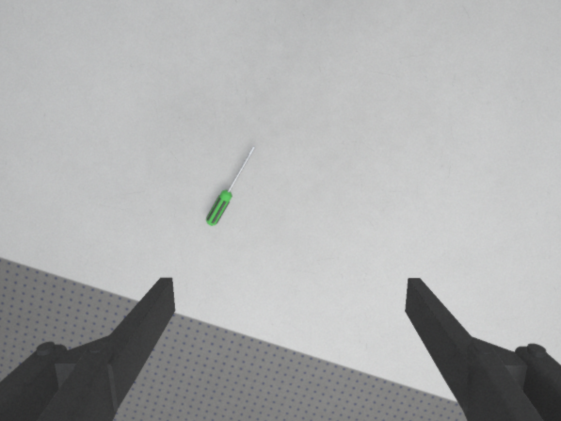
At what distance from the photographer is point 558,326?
475 mm

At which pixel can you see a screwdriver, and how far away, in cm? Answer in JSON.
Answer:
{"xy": [224, 198], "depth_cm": 43.0}

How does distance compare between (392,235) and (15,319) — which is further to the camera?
(15,319)

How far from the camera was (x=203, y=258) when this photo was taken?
0.466 meters

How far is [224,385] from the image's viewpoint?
5.331 ft

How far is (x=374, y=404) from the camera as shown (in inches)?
64.08

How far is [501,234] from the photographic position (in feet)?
1.462

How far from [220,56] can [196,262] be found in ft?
0.798

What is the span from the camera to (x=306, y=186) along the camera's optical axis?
43.8 centimetres

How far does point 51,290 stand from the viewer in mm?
1528

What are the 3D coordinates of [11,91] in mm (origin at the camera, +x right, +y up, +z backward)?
(-299, 132, -420)

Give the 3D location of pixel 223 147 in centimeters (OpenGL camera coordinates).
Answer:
(-6.5, 7.2, -42.9)

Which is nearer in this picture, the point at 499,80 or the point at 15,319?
the point at 499,80

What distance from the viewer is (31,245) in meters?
0.468

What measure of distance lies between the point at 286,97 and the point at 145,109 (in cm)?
15.9

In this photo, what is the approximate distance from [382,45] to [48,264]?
0.475 metres

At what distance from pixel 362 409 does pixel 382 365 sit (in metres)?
1.337
